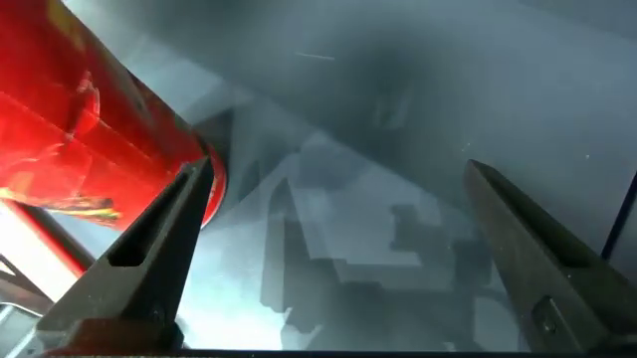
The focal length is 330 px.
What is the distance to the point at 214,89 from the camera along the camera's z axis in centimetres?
23.5

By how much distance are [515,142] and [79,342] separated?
221mm

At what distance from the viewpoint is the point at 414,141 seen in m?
0.204

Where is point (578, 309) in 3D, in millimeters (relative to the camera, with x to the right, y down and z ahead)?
(54, 28, 67)

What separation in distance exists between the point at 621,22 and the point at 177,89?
30.0 centimetres

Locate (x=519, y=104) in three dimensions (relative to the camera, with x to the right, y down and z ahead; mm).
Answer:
(129, -47, 207)

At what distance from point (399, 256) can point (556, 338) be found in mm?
106

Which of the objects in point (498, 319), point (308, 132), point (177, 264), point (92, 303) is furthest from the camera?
point (308, 132)

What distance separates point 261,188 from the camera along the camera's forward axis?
0.667 ft

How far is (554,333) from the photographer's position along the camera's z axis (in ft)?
0.243

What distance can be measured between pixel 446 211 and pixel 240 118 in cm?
14.5

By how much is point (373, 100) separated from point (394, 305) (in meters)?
0.129

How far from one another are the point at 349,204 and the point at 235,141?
88 mm

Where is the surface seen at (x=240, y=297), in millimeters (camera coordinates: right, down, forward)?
(-43, 68, 182)

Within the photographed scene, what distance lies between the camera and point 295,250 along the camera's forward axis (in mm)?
186

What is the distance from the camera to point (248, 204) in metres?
0.201

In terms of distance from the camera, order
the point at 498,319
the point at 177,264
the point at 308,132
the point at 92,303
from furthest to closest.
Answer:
1. the point at 308,132
2. the point at 498,319
3. the point at 177,264
4. the point at 92,303

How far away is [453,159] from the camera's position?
197mm

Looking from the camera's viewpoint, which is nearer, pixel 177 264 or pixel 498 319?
pixel 177 264

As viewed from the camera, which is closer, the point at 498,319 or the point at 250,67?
the point at 498,319

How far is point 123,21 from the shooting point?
0.920 feet

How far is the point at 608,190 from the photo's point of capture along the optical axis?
0.180m

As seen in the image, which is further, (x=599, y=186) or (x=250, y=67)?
(x=250, y=67)
